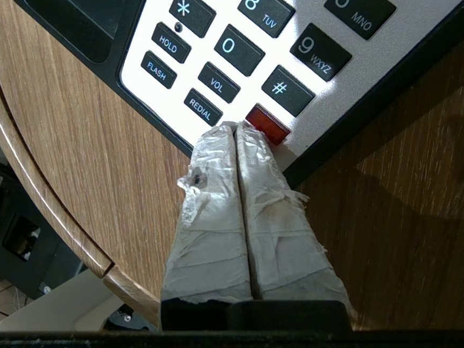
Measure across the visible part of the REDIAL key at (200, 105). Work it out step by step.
True span ~ 1.5 cm
Edges: (187, 94), (218, 120)
Span in the image = sqrt((218 - 187)**2 + (120 - 94)**2) = 40 px
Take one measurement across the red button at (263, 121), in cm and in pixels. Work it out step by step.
True span ~ 1.5 cm
Edges: (250, 109), (283, 140)
Span in the image = sqrt((283 - 250)**2 + (140 - 109)**2) = 45 px
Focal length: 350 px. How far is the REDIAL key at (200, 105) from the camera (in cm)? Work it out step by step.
Distance = focal length * true span / span in the image = 350 * 1.5 / 40 = 13.1 cm
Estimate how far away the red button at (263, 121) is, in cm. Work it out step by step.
Distance = focal length * true span / span in the image = 350 * 1.5 / 45 = 11.7 cm
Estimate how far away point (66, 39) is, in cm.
14.3
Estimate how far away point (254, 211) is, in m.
0.10
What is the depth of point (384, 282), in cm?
15.7
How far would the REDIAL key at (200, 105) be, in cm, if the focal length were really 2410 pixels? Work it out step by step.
Distance = focal length * true span / span in the image = 2410 * 1.5 / 40 = 90.4 cm
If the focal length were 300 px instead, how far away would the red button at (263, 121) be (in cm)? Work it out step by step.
Distance = focal length * true span / span in the image = 300 * 1.5 / 45 = 10.0 cm
